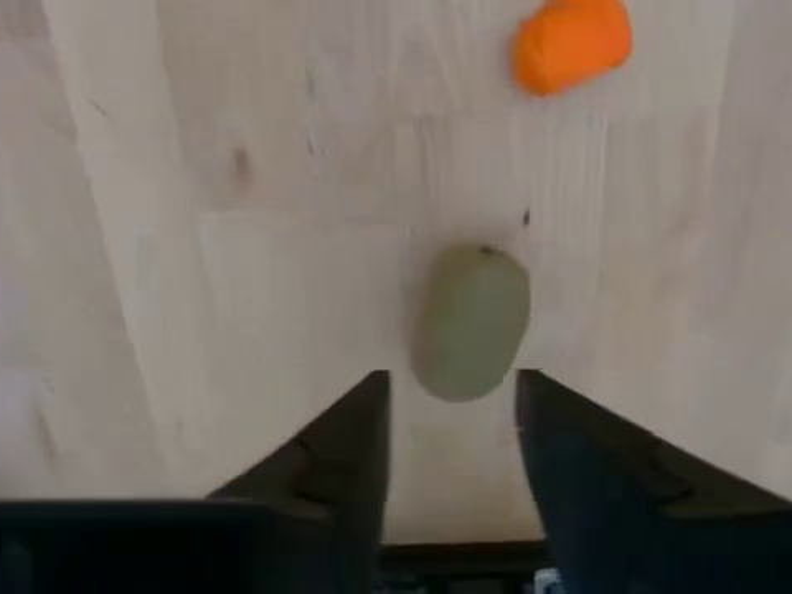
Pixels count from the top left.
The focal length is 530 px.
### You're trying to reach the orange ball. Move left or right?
Right.

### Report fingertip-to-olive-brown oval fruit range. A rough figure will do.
Approx. 111mm.

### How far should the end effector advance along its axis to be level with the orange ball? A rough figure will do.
Approx. 112mm.

